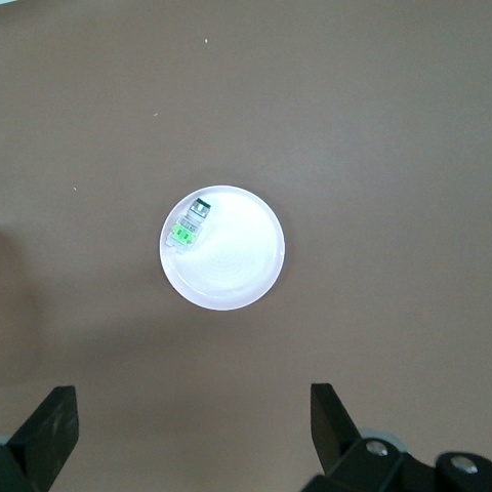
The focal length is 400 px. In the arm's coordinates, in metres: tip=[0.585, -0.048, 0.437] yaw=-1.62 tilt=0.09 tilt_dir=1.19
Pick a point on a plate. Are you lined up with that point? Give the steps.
Plate: at (231, 267)
Spot straight below the gripper: (236, 262)
Gap right in the picture ≈ -0.009 m
Gap up in the picture ≈ -0.006 m
Picture right, in the arm's axes = (cos(yaw), sin(yaw)) = (cos(-1.62), sin(-1.62)) = (-0.049, -0.999)
Picture up, in the arm's axes = (-sin(yaw), cos(yaw)) = (0.999, -0.049)
Move = gap right × picture right + gap up × picture up = -0.009 × (-0.049, -0.999) + (-0.006) × (0.999, -0.049) = (-0.006, 0.009) m
Goal = tip + move = (0.585, -0.048) + (-0.006, 0.009) = (0.579, -0.039) m
Length of the move = √((-0.006)² + 0.009²) = 0.011 m
Lined up (within 0.02 m)? 0.011 < 0.02, so yes
